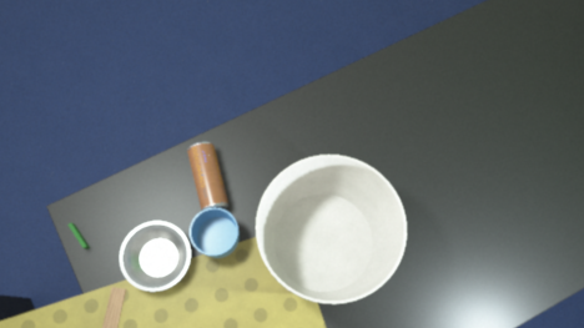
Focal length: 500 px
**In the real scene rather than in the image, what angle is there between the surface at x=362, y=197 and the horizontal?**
76 degrees.

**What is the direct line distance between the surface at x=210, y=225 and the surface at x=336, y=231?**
24.7 centimetres.

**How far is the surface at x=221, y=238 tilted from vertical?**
90 degrees.

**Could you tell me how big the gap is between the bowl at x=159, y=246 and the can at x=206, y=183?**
5.4 centimetres.

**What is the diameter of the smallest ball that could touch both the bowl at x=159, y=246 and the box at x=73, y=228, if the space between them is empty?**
7.1 centimetres.

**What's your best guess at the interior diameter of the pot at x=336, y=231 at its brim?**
24.3 centimetres.

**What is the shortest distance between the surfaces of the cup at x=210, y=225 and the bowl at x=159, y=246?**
1.0 centimetres.

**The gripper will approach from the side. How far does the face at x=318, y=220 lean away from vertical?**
90 degrees.

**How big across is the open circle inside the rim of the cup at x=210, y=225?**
8.4 centimetres.

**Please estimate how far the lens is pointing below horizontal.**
72 degrees.

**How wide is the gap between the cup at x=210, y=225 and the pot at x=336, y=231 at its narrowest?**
4.5 centimetres.

